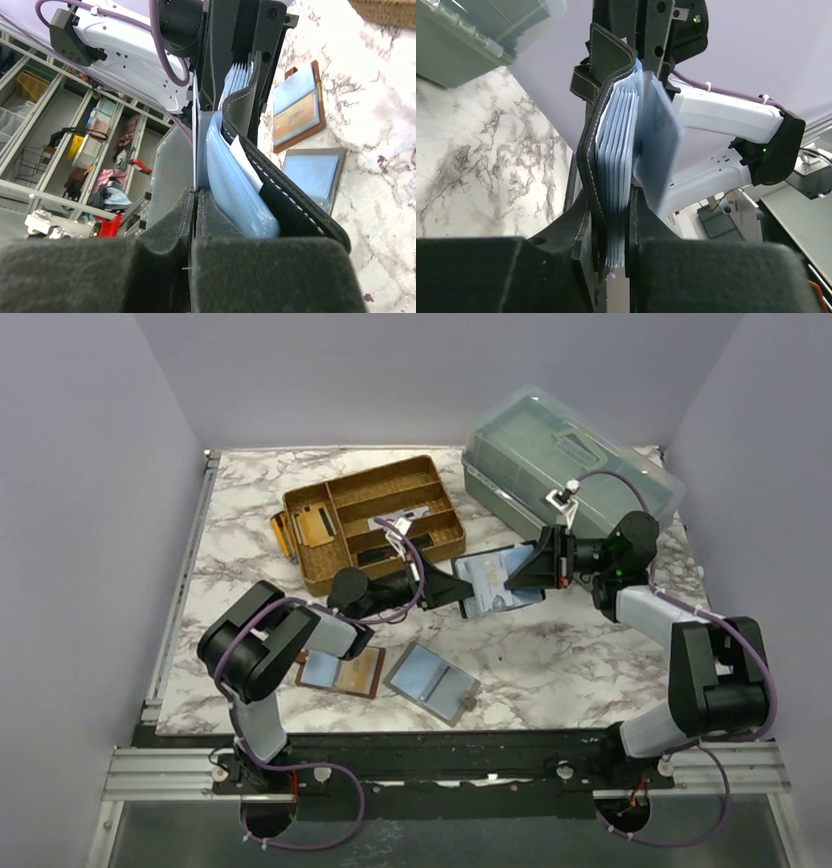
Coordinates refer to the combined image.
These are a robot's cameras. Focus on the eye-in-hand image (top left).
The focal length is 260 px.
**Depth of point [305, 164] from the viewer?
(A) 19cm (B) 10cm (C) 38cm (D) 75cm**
C

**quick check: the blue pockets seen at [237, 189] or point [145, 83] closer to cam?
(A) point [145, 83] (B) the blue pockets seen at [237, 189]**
B

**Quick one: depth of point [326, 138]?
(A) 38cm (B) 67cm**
A

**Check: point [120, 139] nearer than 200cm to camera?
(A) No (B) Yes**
A

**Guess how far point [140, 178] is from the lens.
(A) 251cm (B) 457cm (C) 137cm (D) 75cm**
A

